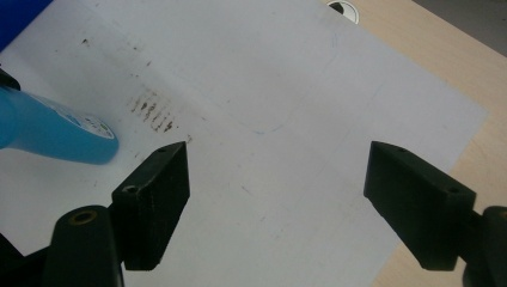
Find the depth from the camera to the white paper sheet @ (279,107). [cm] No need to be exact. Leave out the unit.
34
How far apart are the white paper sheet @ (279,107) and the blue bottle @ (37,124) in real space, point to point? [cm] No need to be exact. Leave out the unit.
25
